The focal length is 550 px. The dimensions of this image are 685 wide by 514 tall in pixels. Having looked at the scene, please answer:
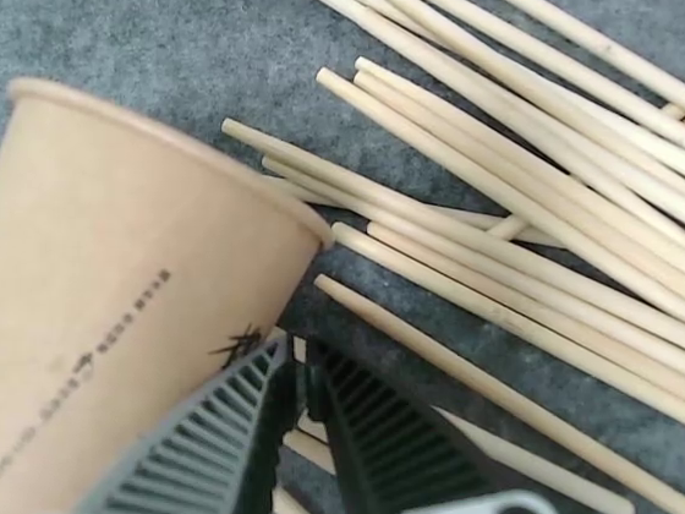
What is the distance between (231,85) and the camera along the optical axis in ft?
0.575

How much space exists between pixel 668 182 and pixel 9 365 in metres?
0.159

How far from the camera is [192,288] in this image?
104mm

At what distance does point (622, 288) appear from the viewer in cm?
14.9

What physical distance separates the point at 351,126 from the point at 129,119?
8.5 cm

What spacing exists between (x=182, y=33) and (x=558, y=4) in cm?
12.1

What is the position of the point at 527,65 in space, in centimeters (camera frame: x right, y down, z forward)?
(5.6, -5.8, 16.9)

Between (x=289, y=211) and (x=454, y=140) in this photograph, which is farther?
(x=454, y=140)

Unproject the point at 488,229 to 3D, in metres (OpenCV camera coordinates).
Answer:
(0.040, -0.008, 0.151)

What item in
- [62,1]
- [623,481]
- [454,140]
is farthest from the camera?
[62,1]

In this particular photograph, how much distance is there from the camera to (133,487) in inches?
3.26

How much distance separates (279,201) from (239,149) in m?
0.068

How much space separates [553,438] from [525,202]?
6.1cm

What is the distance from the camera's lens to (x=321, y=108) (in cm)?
17.1

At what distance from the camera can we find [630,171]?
0.148 meters

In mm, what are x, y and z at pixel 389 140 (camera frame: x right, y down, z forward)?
(14, -35, 167)

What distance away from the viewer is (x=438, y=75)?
166 mm

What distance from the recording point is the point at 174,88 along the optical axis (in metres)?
0.176

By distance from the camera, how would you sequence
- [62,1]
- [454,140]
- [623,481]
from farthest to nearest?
[62,1], [454,140], [623,481]

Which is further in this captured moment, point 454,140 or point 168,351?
point 454,140

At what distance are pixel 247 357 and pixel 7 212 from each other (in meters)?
0.052

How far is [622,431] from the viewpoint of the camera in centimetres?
14.2
